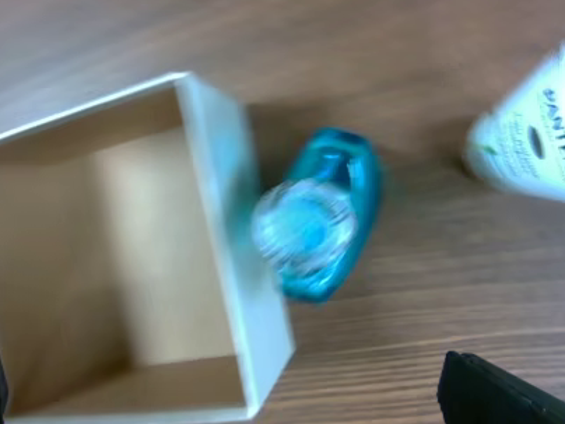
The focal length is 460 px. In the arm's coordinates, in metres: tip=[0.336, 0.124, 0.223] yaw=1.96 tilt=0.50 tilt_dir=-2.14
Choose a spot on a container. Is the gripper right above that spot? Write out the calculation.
Container: pixel (95, 200)
Going straight down, the gripper lands at: (337, 247)
Offset right in the picture ≈ -0.199 m
Offset up in the picture ≈ 0.031 m
Picture right, in the arm's axes = (cos(yaw), sin(yaw)) = (cos(1.96), sin(1.96)) = (-0.379, 0.925)
Picture up, in the arm's axes = (-sin(yaw), cos(yaw)) = (-0.925, -0.379)
Move = offset right × picture right + offset up × picture up = -0.199 × (-0.379, 0.925) + 0.031 × (-0.925, -0.379) = (0.047, -0.196) m
Target = tip + move = (0.336, 0.124) + (0.047, -0.196) = (0.383, -0.072) m
Length of the move = √(0.047² + (-0.196)²) = 0.202 m
Lined up (within 0.02 m)? 0.202 ≥ 0.02, so no
